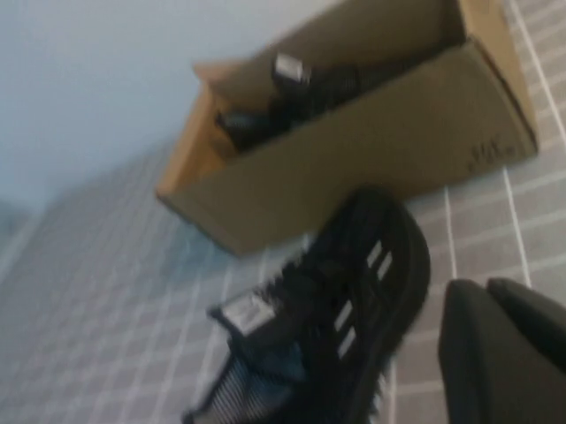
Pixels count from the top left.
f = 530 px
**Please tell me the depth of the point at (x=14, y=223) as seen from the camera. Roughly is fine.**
46 inches.

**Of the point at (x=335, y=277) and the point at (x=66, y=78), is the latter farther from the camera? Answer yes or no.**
Yes.

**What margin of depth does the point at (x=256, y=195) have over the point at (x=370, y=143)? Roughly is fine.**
3 inches.

